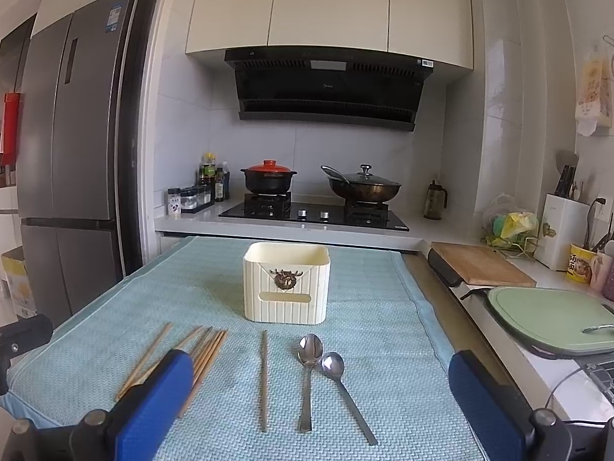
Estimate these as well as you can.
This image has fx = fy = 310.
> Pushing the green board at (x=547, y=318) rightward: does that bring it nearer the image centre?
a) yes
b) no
b)
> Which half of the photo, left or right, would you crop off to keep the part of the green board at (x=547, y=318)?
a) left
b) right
a)
